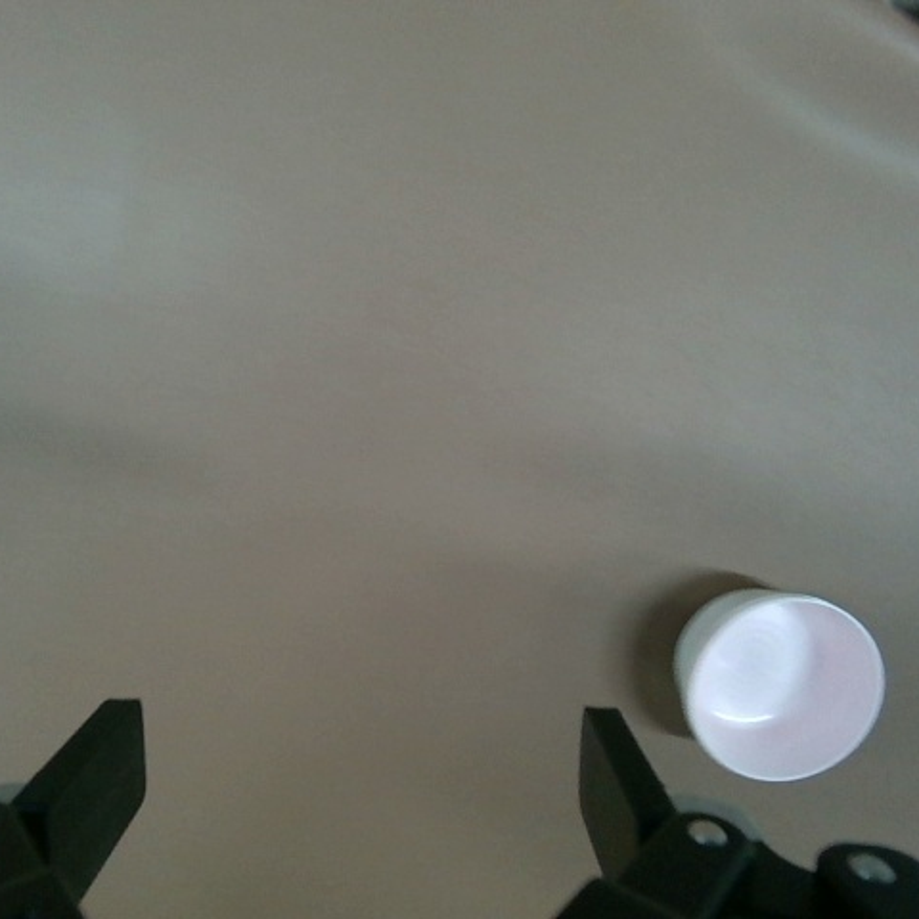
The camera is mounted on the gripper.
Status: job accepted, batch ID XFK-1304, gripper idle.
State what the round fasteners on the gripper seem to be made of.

Shiny metal

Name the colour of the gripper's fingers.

The gripper's fingers are black.

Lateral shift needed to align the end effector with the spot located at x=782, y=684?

Right: 24.8cm.

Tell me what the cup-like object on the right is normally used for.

It is normally used for holding drinks or other contents.

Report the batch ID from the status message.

The batch ID is XFK-1304.

